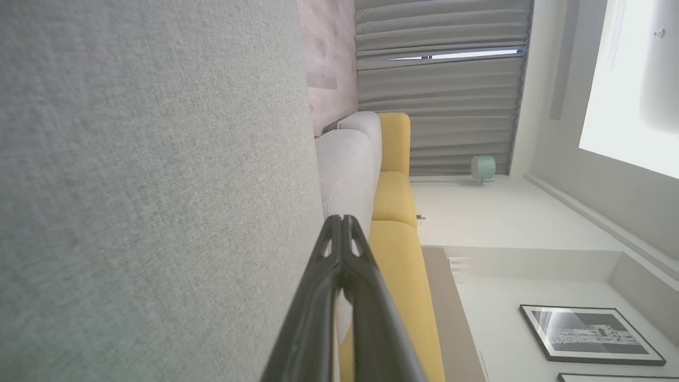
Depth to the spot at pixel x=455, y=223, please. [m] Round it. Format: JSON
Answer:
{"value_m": 2.31}
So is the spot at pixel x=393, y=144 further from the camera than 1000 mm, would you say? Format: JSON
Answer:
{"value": true}
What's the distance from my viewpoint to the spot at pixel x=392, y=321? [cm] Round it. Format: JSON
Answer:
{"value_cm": 6}
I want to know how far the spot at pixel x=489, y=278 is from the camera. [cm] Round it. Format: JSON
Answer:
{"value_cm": 200}
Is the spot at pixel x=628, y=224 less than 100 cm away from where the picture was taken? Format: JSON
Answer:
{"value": false}
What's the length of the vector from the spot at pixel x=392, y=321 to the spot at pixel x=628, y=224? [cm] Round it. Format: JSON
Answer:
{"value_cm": 298}
